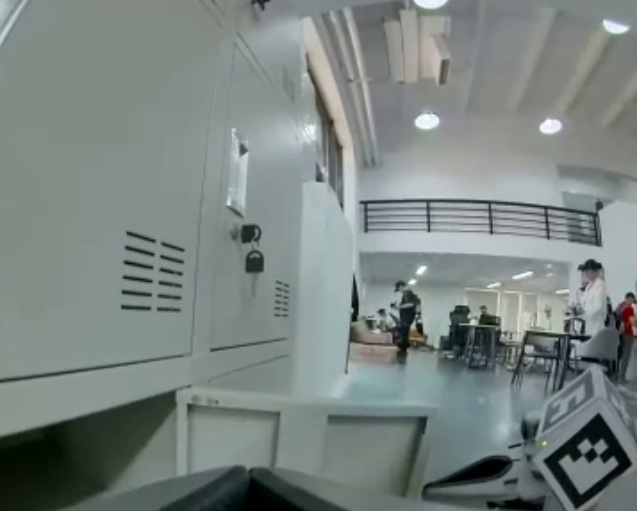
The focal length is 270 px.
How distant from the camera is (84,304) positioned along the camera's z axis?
0.125 m

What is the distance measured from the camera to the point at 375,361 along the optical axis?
4425 millimetres

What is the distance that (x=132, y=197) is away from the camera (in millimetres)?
174

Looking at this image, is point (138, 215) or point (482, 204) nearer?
point (138, 215)

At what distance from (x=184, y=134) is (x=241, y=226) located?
13.0cm

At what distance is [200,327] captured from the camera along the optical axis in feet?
0.789

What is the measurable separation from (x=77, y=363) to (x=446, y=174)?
7371 millimetres

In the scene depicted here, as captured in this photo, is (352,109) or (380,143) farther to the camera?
(380,143)

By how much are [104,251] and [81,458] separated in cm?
39.0

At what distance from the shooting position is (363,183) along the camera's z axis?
693.0 cm

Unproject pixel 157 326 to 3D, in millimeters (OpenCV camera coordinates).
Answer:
(-128, 53, 185)

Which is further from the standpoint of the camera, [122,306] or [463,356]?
[463,356]

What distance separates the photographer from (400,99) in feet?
17.451

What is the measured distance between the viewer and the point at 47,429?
26.3 cm

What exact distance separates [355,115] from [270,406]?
19.996 feet

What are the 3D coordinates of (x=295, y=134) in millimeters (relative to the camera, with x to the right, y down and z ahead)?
(-40, -254, 575)

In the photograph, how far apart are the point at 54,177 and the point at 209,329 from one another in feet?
0.646

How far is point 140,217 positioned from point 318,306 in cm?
41.8

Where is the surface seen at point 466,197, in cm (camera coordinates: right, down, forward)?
(342.2, -142.3, 636.3)

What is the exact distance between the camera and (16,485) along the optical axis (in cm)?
13.1

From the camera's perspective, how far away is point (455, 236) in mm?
6484

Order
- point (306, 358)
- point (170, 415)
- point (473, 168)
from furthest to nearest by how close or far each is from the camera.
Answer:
1. point (473, 168)
2. point (306, 358)
3. point (170, 415)

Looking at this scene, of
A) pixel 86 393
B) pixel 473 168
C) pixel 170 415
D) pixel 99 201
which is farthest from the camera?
pixel 473 168
